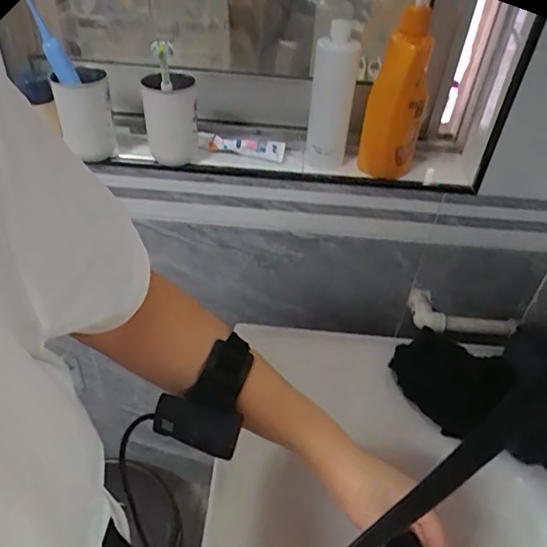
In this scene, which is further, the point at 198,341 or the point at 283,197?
the point at 283,197

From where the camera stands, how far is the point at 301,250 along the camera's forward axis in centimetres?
89.2

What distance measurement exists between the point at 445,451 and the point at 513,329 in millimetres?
313

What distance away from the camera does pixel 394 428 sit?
69.6cm

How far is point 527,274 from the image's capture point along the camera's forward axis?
0.907 meters

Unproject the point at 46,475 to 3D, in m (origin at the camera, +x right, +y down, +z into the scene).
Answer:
(-0.122, 0.109, 0.274)

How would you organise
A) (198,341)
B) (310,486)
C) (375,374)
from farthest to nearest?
1. (375,374)
2. (310,486)
3. (198,341)

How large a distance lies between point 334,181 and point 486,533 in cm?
51.6

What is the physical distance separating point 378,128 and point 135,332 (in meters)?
0.525

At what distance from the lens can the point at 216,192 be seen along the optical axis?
788mm

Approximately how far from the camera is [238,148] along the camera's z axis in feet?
2.567

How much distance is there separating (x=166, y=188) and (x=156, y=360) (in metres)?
0.415

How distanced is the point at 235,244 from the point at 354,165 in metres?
0.240

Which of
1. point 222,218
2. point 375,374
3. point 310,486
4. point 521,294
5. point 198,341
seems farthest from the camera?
point 521,294

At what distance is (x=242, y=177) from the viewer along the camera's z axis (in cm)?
77.6

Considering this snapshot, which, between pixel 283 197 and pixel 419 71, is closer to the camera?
pixel 419 71

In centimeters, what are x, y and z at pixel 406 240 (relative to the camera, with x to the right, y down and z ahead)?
(23.3, -5.8, 89.3)

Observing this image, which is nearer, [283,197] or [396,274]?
[283,197]

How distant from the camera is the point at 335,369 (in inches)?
29.03

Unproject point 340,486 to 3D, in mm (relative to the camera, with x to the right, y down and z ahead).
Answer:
(54, 172, 410)

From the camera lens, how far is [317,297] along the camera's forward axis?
3.230 feet

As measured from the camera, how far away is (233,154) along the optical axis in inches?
30.90

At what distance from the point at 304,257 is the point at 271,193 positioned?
0.535 feet
